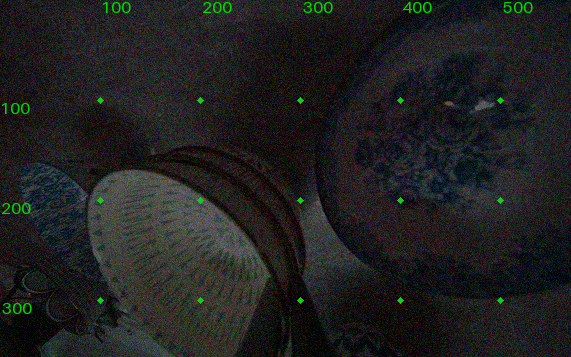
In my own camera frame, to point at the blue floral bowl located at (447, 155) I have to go up.
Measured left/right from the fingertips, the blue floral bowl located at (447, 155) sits 10 centimetres to the right.
